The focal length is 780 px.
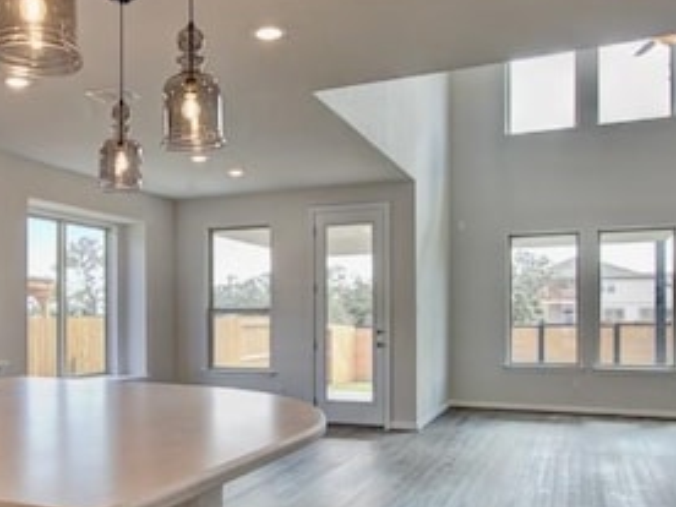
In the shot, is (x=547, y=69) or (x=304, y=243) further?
(x=547, y=69)

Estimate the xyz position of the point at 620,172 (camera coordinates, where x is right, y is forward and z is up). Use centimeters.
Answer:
(311, 983, 87)

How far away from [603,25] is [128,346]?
18.5 ft

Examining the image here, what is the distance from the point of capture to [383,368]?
8107mm

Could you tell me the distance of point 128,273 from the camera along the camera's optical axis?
8074 mm

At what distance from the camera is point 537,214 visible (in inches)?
395

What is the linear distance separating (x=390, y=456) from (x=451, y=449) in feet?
2.35

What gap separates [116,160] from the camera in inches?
117

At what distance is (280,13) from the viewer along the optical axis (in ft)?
11.5

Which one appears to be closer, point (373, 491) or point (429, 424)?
point (373, 491)

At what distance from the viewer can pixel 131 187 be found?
309 centimetres

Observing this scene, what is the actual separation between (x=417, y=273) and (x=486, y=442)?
1793mm

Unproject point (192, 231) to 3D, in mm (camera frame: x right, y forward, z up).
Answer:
(-1650, 8654, 244)

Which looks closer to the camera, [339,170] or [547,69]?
[339,170]

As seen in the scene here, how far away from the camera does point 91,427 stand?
1.93 meters

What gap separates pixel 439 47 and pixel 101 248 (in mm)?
4804

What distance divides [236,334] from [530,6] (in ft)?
18.5

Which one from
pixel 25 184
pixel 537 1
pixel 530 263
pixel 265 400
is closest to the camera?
pixel 265 400

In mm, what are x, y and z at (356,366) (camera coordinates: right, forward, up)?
(158, 8276, -1193)

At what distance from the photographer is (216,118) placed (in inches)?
104

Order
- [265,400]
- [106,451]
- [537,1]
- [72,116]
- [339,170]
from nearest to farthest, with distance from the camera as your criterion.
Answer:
[106,451] → [265,400] → [537,1] → [72,116] → [339,170]

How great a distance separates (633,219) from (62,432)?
8862mm

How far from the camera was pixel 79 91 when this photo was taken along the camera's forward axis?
443cm
